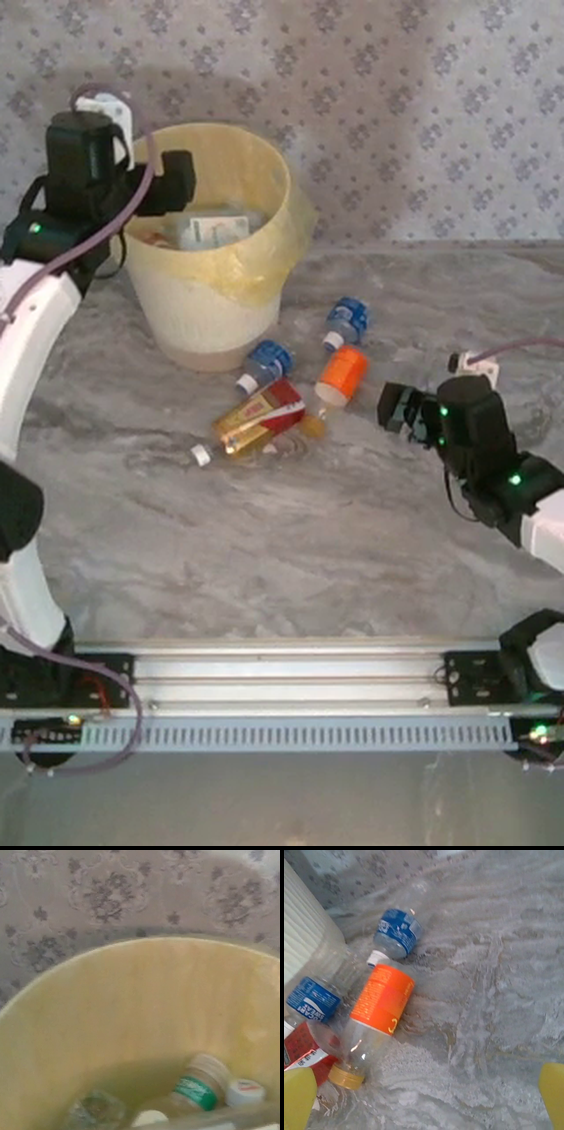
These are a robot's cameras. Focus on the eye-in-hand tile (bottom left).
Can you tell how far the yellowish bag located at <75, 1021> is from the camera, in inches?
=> Depth: 11.3 inches.
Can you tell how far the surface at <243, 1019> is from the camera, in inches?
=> Depth: 12.4 inches.
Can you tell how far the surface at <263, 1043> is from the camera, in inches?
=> Depth: 12.5 inches.
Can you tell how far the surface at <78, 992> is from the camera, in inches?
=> Depth: 10.7 inches.
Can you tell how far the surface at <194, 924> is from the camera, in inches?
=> Depth: 13.9 inches.
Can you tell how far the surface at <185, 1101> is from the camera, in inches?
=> Depth: 12.9 inches.
